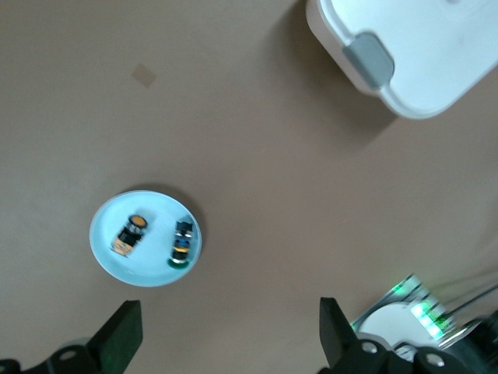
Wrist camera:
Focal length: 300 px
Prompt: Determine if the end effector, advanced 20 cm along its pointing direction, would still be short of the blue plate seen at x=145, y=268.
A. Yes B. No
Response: A

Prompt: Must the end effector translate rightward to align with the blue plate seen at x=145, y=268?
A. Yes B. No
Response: B

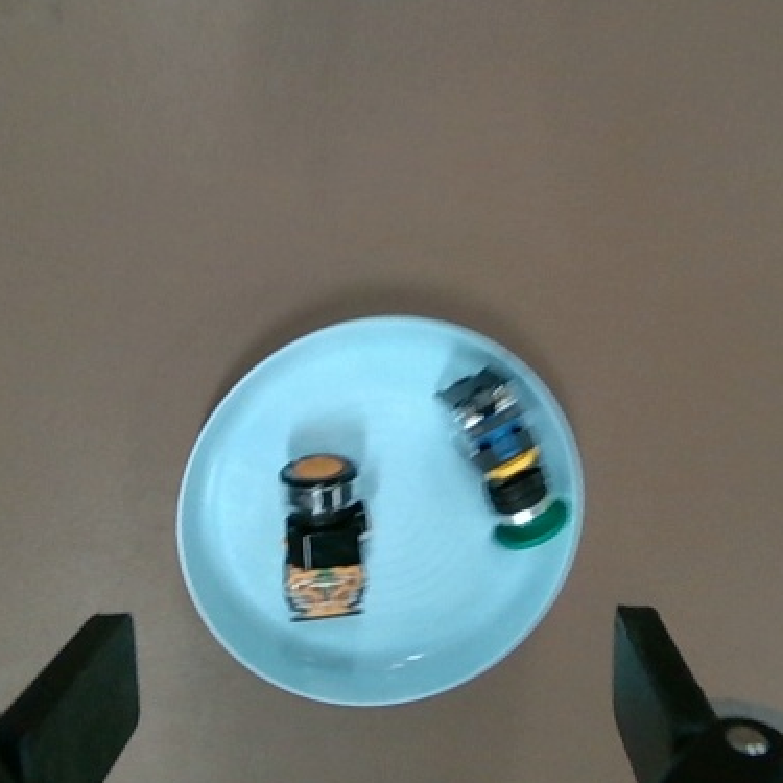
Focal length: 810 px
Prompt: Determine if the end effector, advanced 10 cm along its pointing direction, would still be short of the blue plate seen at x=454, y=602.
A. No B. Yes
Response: B

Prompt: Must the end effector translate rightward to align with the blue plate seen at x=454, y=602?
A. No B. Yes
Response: B

